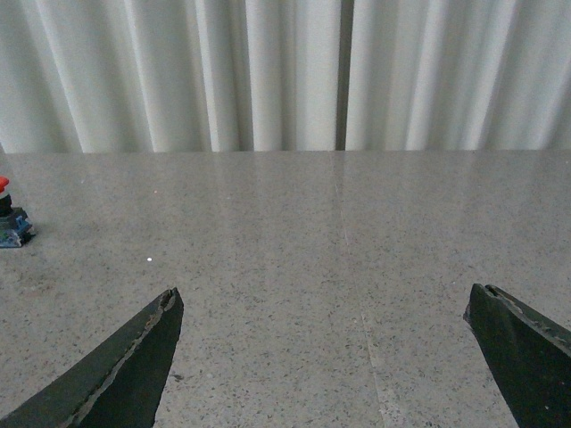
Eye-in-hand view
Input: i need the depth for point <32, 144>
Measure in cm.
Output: Looks like 69.9 cm.
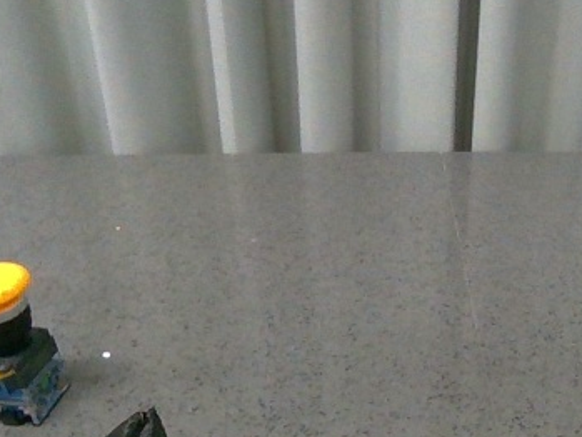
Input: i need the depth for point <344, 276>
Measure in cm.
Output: Looks like 46.2 cm.
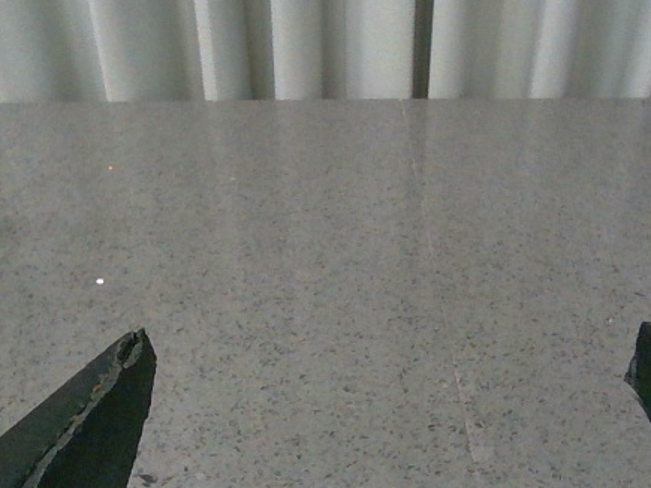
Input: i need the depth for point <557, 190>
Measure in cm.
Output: Looks like 48.5 cm.
